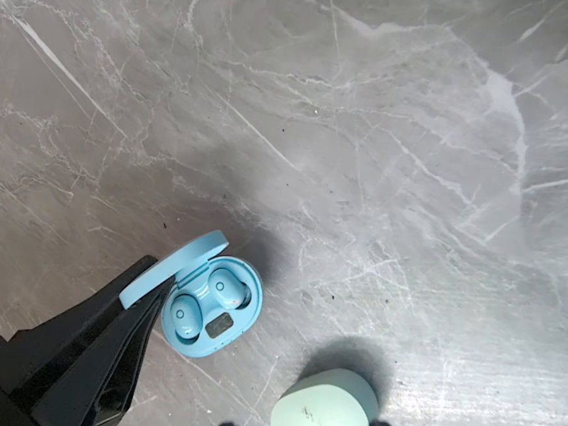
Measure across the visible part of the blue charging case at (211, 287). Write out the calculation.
Actual size ≈ 5.5 cm
Edge pixels: (162, 328), (243, 261)
Size in pixels = sqrt((243 - 162)^2 + (328 - 261)^2) = 105 px
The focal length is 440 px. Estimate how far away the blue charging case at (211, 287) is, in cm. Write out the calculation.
Depth = focal length * actual size / size in pixels = 440 * 5.5 / 105 = 23.0 cm
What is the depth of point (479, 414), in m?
0.217
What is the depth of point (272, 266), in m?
0.257
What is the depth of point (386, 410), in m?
0.238
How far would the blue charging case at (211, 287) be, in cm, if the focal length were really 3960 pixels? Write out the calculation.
Depth = focal length * actual size / size in pixels = 3960 * 5.5 / 105 = 207.4 cm
